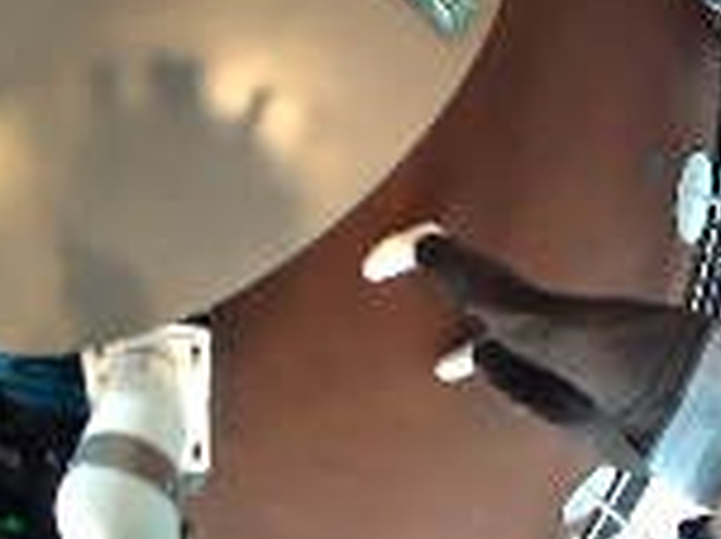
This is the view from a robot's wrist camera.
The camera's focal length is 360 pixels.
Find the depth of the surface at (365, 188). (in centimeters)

29.9

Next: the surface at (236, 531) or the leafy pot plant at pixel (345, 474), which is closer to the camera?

not in this picture

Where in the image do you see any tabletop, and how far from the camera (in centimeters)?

(188, 102), 24.7 cm

